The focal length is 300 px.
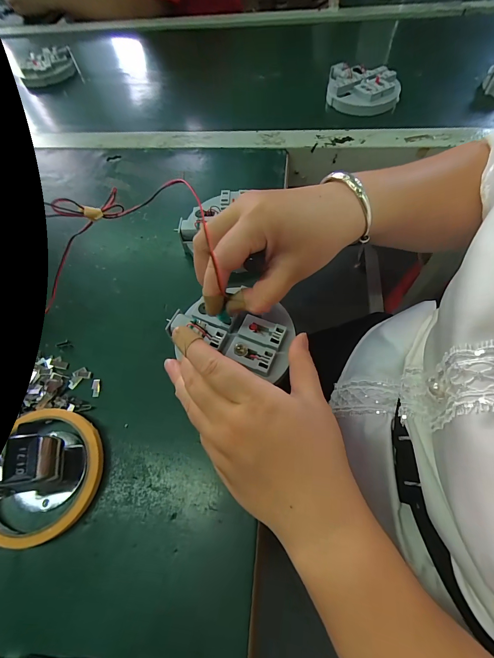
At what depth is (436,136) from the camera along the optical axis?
0.390 metres

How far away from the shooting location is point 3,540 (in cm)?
20.2

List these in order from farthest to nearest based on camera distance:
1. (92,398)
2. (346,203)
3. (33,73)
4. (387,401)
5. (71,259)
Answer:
1. (33,73)
2. (71,259)
3. (387,401)
4. (92,398)
5. (346,203)

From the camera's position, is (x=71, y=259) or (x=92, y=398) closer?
(x=92, y=398)

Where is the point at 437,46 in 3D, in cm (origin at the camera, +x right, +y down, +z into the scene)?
(37.7, -56.0, 59.2)

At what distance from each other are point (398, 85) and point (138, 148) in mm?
386

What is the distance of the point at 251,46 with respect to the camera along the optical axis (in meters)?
0.710

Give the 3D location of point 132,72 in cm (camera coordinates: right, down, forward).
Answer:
(-51.6, -116.0, 135.1)

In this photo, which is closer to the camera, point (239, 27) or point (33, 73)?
point (33, 73)

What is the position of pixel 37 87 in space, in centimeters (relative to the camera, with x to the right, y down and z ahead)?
(-40.0, -46.0, 57.0)

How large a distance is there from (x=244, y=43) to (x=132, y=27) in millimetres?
261

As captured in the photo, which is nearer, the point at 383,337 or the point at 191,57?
the point at 383,337

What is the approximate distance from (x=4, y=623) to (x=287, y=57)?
1043 mm

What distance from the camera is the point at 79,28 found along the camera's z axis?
71.7 centimetres

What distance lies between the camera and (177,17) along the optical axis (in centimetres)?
70.1

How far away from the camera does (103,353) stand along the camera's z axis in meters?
0.274

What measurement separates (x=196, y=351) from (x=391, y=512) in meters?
0.210

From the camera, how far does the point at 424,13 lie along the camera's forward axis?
0.592 m

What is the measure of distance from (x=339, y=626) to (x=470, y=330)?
0.602 feet

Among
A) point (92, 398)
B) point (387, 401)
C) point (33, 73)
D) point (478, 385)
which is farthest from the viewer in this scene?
point (33, 73)

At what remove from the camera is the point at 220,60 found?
0.755m

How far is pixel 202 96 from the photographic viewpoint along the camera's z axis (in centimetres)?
87.9

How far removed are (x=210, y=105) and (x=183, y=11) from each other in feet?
0.724
